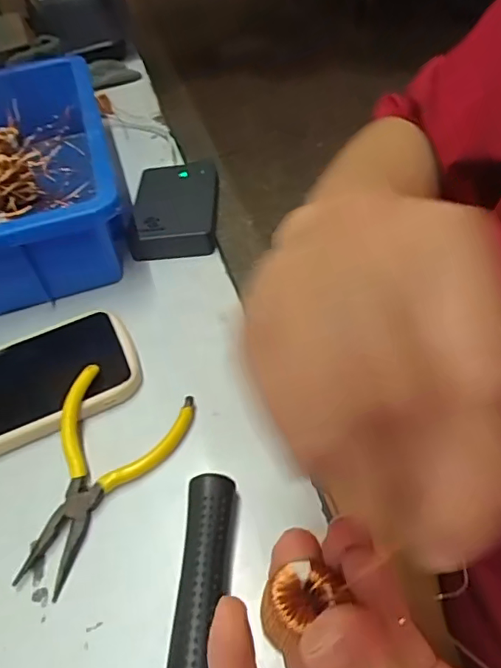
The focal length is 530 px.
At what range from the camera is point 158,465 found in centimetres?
29.6

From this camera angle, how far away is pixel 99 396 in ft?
1.05

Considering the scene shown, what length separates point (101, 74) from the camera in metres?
0.63

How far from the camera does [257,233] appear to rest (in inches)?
62.20

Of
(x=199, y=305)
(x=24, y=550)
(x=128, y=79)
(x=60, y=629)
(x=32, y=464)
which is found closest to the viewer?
(x=60, y=629)

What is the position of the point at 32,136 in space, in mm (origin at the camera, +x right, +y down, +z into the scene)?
(-212, -191, 513)

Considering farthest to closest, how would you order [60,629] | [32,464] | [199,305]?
[199,305] > [32,464] > [60,629]

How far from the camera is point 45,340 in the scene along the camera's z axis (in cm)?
36.2

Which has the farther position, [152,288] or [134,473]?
[152,288]

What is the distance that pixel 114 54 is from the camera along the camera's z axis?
0.64 m

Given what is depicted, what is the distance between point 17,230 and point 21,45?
39.5 cm

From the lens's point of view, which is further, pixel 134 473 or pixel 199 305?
pixel 199 305

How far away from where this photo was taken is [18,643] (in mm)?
248

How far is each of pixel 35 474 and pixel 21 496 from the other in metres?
0.01

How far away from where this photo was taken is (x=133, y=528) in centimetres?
27.5

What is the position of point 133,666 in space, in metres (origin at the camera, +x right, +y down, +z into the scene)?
(-0.052, 0.149, 0.238)

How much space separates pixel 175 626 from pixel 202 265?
0.26 m

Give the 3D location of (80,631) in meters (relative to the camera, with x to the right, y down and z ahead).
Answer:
(-0.079, 0.138, 0.248)

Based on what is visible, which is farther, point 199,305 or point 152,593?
point 199,305

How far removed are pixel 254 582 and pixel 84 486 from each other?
0.338 ft

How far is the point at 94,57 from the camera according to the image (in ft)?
2.11

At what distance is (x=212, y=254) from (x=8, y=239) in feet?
0.48

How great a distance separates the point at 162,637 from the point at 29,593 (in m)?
0.07
